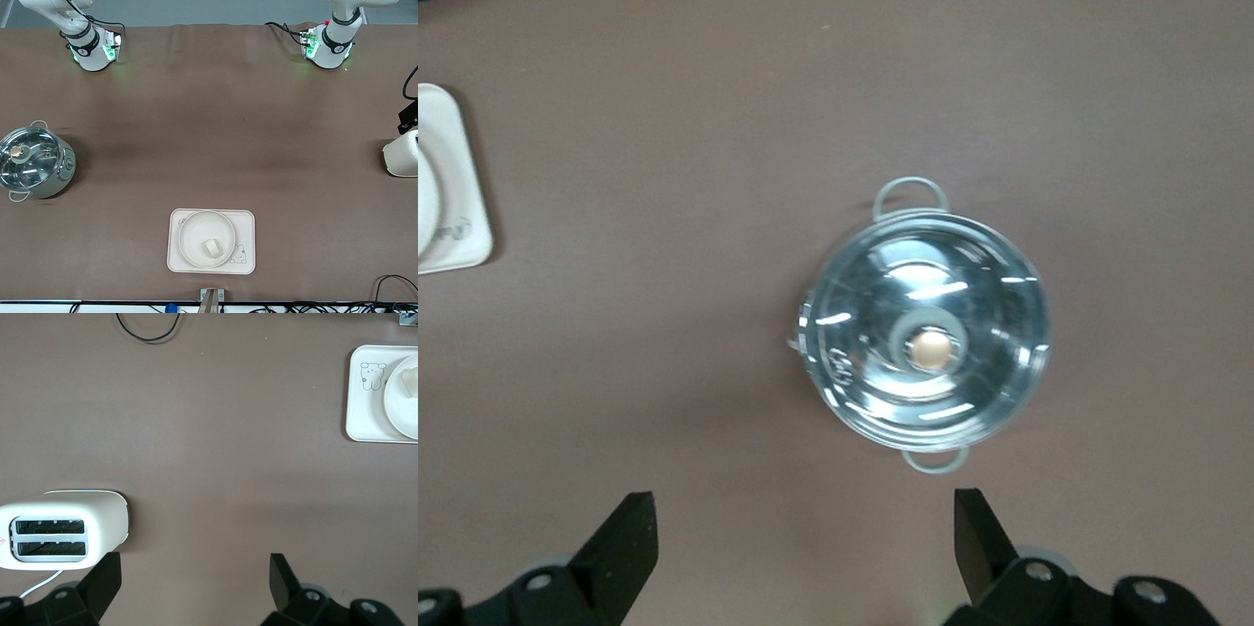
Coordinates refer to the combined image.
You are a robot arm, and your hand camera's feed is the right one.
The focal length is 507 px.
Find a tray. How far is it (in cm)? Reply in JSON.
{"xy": [460, 196], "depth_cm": 62.5}
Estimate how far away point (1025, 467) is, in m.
0.650
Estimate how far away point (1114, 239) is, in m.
0.597
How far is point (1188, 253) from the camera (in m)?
0.595
